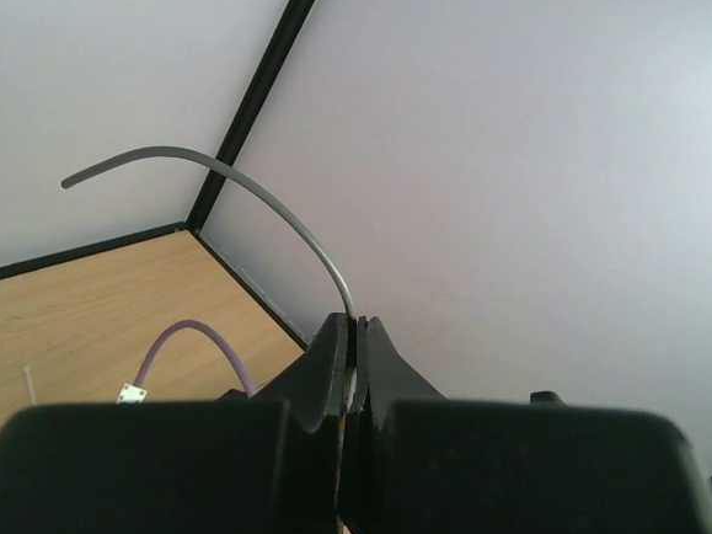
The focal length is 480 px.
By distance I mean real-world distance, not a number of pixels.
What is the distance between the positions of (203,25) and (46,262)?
47.0 centimetres

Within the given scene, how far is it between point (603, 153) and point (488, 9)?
0.27 m

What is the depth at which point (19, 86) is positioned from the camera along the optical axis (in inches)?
22.94

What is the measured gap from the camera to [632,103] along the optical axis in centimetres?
66.1

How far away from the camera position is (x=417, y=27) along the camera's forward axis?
0.77 metres

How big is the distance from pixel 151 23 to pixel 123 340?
47.3cm

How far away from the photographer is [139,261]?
897 millimetres

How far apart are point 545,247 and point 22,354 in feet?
2.58

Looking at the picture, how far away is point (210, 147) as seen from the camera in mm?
970

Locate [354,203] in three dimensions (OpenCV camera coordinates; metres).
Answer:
(-0.002, -0.119, 0.906)

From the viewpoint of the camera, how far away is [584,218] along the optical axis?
2.380ft

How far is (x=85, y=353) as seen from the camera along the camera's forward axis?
2.329ft

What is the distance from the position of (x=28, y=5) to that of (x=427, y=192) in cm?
59.5

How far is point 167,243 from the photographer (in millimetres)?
972

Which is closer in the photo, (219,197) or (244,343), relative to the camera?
(244,343)

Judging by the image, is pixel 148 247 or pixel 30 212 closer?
pixel 30 212

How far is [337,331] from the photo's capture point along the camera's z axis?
0.405 ft

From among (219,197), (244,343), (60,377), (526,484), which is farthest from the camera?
(219,197)

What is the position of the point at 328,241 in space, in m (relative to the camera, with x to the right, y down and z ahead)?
(-0.054, -0.050, 0.955)

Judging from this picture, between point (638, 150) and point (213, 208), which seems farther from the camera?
point (213, 208)

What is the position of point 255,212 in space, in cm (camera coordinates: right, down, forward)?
(-21.5, -11.6, 102.6)

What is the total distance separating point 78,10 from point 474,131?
0.57 meters

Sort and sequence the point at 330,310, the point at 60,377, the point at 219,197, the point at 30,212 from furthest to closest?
1. the point at 219,197
2. the point at 330,310
3. the point at 30,212
4. the point at 60,377
